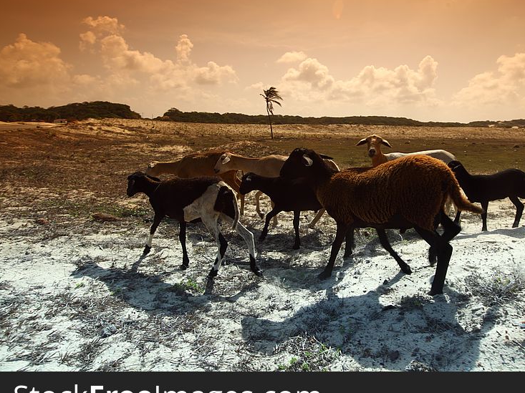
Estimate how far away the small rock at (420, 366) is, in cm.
414.1
